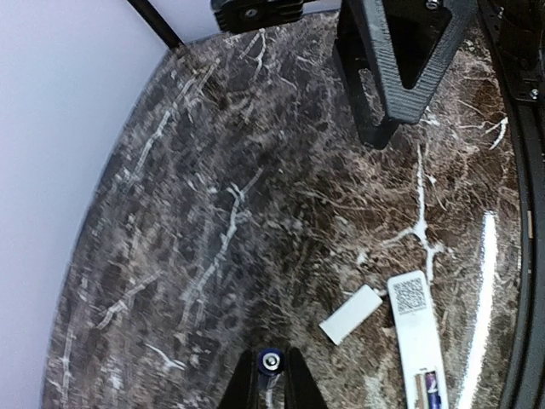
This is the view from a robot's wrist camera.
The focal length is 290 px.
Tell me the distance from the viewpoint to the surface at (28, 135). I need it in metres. About 0.425 metres from the camera.
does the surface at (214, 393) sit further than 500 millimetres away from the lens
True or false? false
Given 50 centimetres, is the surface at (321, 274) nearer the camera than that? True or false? true
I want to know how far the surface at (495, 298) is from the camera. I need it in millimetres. I'd say 205 millimetres.
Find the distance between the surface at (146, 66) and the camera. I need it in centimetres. Its depth is about 65.9 centimetres.
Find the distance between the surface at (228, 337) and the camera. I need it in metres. The surface at (228, 337) sits about 0.303 metres away.
